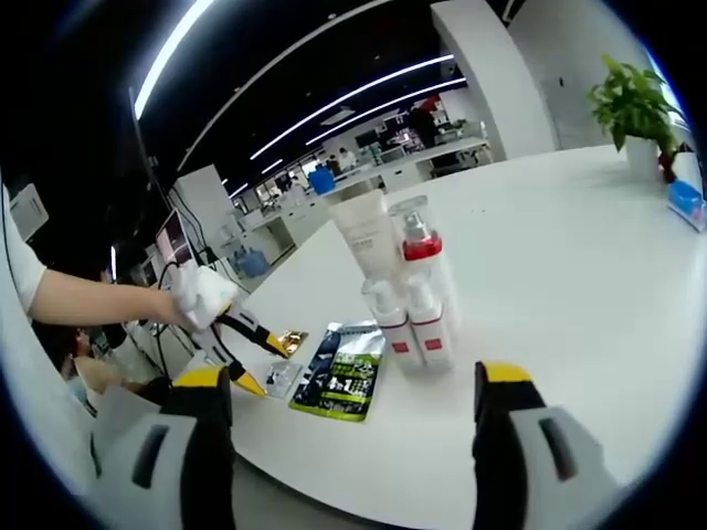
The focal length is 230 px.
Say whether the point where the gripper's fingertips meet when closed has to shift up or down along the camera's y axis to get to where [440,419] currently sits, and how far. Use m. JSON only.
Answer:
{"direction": "down", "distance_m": 0.088}

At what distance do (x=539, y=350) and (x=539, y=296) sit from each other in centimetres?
8.6

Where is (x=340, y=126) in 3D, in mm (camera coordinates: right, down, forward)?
(-244, -3196, 4713)

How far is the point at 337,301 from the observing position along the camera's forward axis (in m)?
0.443

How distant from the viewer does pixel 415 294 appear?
0.179 m

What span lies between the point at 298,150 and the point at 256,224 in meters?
2.588

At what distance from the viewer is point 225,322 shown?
29.6 cm

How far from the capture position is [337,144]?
491.9cm

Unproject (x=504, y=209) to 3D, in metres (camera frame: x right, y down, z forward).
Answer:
(0.366, -0.131, 0.458)

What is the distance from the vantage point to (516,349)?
185mm

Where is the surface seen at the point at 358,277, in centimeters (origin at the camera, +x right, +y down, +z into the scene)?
(1.5, 2.9, 49.2)

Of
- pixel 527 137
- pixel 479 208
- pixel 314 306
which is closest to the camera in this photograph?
pixel 314 306

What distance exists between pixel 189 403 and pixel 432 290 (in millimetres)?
176

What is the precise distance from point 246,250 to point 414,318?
12.347 feet

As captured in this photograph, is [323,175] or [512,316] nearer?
[512,316]

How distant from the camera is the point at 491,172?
762 mm

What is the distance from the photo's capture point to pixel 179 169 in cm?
320.7

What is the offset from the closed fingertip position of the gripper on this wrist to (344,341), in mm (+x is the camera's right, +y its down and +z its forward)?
(-22, 58, 198)

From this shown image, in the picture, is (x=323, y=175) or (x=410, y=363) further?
(x=323, y=175)

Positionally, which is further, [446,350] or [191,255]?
[191,255]

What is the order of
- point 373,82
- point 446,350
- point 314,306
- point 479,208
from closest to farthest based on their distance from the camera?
point 446,350
point 314,306
point 479,208
point 373,82

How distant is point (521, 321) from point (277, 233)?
383.3 centimetres

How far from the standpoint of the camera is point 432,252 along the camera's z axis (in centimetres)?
19.8

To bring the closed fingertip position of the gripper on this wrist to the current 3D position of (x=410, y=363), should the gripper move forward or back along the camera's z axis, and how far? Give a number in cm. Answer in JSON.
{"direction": "forward", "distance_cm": 9.1}

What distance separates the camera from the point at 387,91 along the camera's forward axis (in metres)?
4.070

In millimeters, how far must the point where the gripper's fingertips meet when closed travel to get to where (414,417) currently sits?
118

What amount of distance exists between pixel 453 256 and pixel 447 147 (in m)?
2.766
